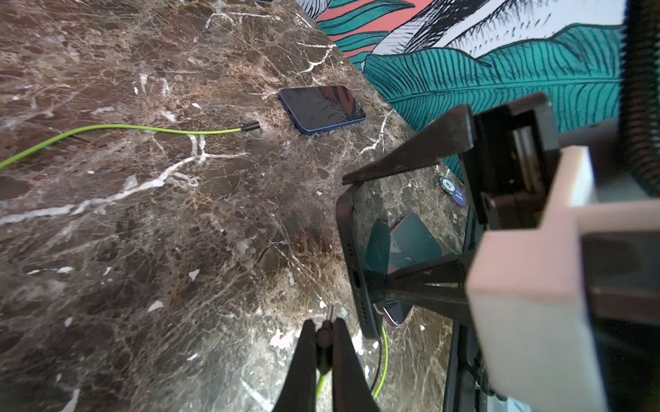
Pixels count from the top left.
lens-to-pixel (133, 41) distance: 230 millimeters
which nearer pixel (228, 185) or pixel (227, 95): pixel (228, 185)
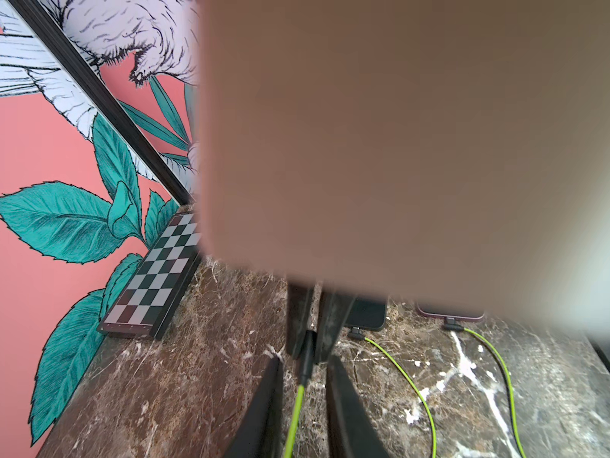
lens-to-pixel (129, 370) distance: 427 millimeters
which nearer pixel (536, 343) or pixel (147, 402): pixel (536, 343)
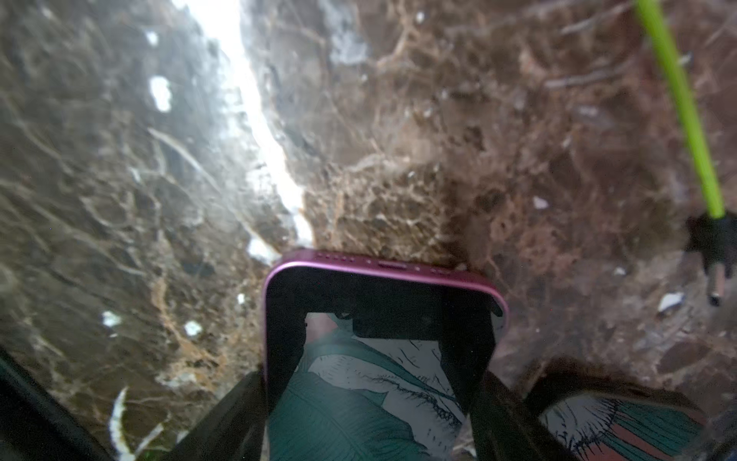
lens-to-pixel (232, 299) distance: 83 millimeters
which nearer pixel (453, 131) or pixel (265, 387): pixel (453, 131)
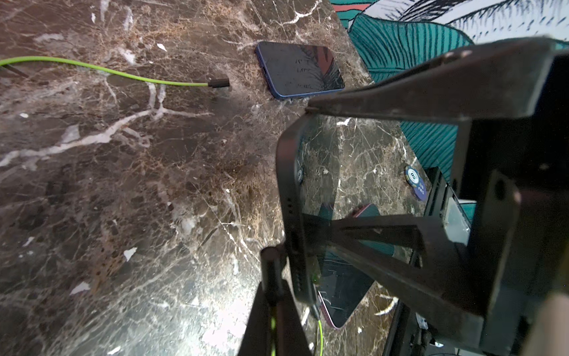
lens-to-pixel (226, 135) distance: 213 millimeters
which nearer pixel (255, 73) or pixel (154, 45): pixel (154, 45)
